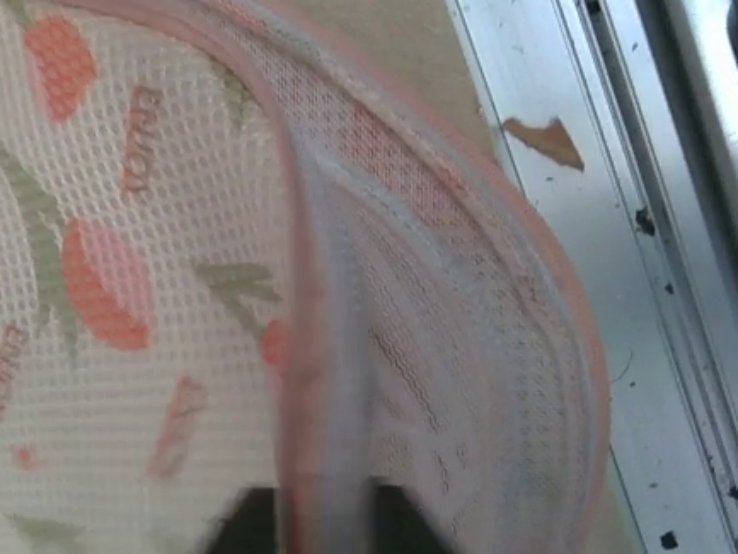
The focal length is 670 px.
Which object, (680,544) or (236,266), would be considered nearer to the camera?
(236,266)

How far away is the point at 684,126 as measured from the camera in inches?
6.04

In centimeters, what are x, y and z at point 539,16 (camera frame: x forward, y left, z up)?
(15.7, -3.9, 6.0)

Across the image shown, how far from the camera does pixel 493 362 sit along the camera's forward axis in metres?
0.119

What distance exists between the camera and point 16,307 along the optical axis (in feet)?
0.457

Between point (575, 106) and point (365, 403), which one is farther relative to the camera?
point (575, 106)

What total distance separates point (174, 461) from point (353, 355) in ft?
0.146

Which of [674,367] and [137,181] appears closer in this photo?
[137,181]

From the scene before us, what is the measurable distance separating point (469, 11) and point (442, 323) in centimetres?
8.2

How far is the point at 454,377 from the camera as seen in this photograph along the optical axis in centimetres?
11.7

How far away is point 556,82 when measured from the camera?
0.159m

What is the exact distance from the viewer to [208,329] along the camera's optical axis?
4.73 inches

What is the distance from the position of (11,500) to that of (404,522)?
4.41 inches

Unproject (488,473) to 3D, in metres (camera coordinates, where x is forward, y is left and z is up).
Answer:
(0.121, -0.021, -0.035)

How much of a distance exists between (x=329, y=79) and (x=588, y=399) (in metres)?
0.075

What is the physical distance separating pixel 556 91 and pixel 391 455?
0.095 meters

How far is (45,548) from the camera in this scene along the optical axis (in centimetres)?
14.6

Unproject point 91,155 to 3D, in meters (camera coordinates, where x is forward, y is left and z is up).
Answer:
(0.127, 0.055, 0.024)

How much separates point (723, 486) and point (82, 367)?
0.153 meters

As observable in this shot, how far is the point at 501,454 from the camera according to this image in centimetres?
12.1

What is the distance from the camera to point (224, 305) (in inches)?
4.66
